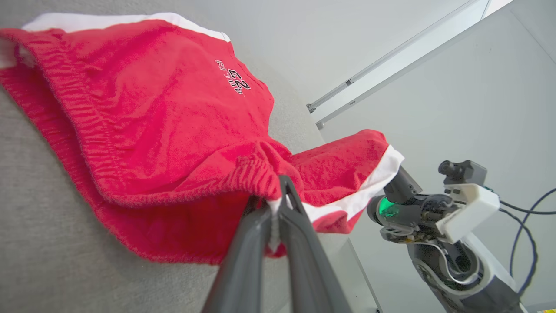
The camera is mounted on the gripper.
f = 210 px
distance from the point at x=349, y=20 to the point at x=312, y=23? (Unit: centimetres) Answer in JSON. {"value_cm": 16.9}
How far does the point at x=213, y=58 lie from the point of view of this shot? (Unit: centimetres) Answer in JSON. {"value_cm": 28.3}
For this image, determine the depth of the point at x=162, y=71. (Unit: centimetres) Answer in JSON. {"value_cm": 19.0}
From where this photo was taken, how far away is the point at x=349, y=20? (Unit: centimetres) Answer in JSON. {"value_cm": 86.8}
What distance is there between the point at x=213, y=58 and the point at x=324, y=39? (Unit: centimetres) Answer in JSON. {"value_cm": 79.8}
What distance separates the point at x=55, y=98 from the camera? (Unit: centimetres) Answer in JSON. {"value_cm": 12.4}
The point at x=59, y=226 and the point at x=312, y=23: which one is nearer to the camera? Answer in JSON. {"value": "point at x=59, y=226"}
